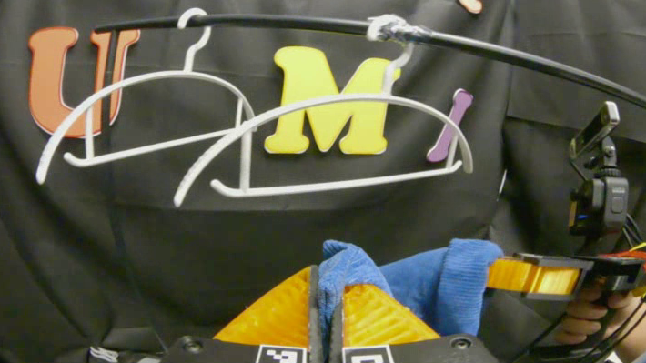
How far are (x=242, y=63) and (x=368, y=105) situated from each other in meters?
0.345

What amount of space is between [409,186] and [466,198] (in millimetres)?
279

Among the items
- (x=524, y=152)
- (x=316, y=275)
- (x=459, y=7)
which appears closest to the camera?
(x=316, y=275)

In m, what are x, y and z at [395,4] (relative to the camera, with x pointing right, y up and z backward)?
(0.197, 0.535, -0.626)

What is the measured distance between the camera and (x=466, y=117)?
826mm

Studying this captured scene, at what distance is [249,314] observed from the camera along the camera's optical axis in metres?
0.099

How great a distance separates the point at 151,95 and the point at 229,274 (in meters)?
0.596

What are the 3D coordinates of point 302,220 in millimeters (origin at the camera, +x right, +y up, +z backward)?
(-56, -123, -789)

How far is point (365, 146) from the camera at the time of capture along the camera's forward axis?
2.584 ft

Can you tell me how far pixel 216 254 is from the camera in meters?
0.755

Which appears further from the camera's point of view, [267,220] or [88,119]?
[267,220]

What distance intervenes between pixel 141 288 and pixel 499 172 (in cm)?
133.0

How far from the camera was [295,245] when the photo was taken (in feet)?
2.687

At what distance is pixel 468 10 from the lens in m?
0.677

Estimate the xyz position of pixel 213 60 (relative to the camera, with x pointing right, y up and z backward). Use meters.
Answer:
(-0.246, 0.295, -0.556)

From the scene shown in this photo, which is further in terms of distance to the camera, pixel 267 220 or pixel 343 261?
pixel 267 220

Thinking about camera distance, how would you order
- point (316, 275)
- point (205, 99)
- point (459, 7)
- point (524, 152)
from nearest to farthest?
point (316, 275) → point (205, 99) → point (459, 7) → point (524, 152)

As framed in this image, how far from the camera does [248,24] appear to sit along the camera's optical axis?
0.254 metres

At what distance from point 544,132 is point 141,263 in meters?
1.313

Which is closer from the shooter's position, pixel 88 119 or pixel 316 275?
pixel 316 275

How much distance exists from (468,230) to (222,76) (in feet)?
3.446

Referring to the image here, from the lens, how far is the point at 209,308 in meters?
0.849

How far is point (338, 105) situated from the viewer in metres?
0.708
